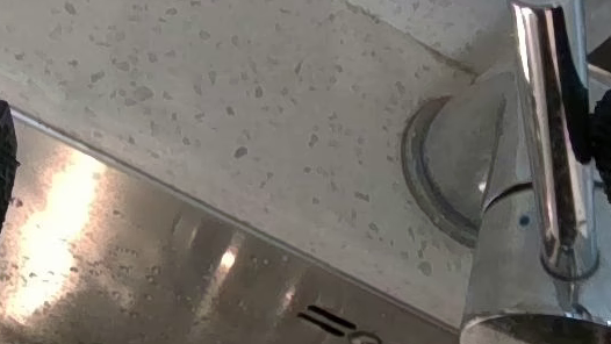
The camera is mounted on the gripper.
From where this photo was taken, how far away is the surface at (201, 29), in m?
That's 0.248 meters.
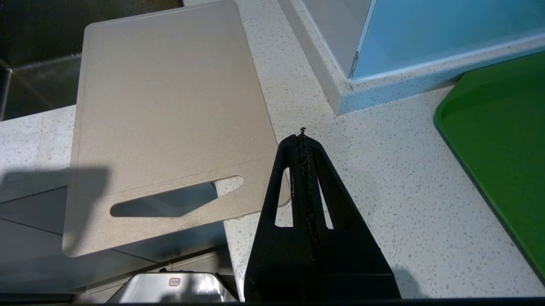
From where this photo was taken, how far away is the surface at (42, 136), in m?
That's 0.378 meters.
